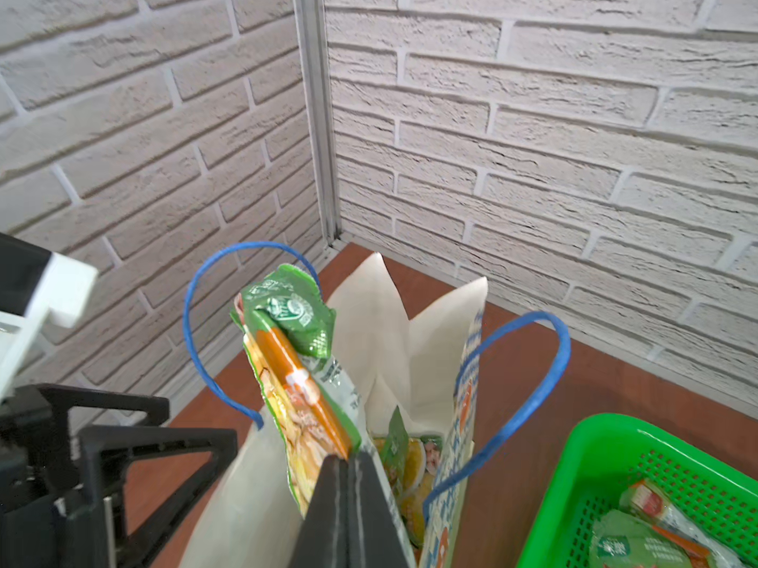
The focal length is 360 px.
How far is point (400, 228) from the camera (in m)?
0.713
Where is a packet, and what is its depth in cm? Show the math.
Position in the image: (643, 563)
Edges: (589, 554), (711, 554)
Size in pixels = 711 - 589 = 122 px
Physical size ≈ 11.7 cm
Depth = focal length · physical size / size in pixels = 360 · 11.7 / 122 = 34.5 cm
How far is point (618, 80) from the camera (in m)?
0.395
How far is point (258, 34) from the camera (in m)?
0.522
